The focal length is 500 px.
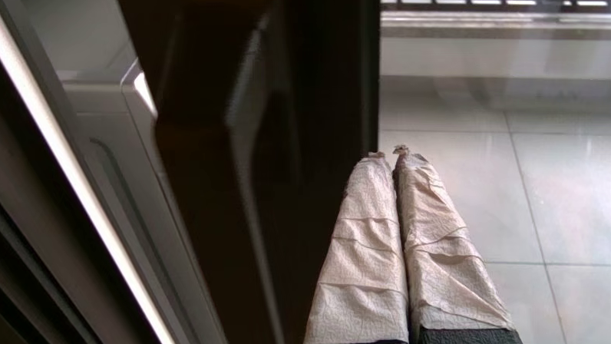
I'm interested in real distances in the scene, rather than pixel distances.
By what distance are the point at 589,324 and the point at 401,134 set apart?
909 millimetres

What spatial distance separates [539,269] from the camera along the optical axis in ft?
4.494

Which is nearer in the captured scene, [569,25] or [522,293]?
[522,293]

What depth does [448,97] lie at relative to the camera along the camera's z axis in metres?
1.974

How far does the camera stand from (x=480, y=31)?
1956 mm

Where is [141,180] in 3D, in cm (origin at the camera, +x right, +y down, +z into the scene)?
(-19.9, 1.2, 63.2)

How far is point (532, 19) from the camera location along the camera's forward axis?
191.5 cm

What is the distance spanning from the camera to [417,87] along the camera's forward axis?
2.028 metres

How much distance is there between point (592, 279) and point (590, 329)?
6.42 inches

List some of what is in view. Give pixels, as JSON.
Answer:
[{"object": "black bar handle", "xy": [243, 168]}, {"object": "stile", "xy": [324, 69]}]

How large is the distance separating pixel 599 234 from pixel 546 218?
16.1 centimetres

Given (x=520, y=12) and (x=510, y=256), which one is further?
(x=520, y=12)

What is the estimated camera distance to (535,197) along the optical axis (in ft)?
5.155

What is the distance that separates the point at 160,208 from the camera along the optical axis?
67.1 cm

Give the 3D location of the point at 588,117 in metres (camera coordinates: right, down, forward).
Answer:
(1.070, -0.205, 1.808)

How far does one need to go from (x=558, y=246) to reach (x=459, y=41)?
0.939 metres

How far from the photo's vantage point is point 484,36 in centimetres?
195.4
